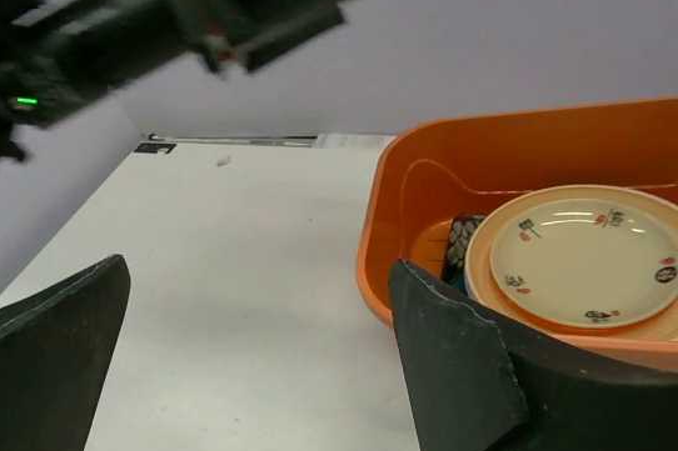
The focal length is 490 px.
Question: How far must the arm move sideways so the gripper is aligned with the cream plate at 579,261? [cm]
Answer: right 29.2

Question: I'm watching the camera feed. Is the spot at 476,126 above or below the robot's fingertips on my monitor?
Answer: above

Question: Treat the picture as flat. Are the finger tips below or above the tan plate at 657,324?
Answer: above

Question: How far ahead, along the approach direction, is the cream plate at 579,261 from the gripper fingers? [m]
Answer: 0.178

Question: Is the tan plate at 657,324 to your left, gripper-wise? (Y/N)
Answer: N

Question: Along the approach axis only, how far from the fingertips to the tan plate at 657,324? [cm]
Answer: 9.8

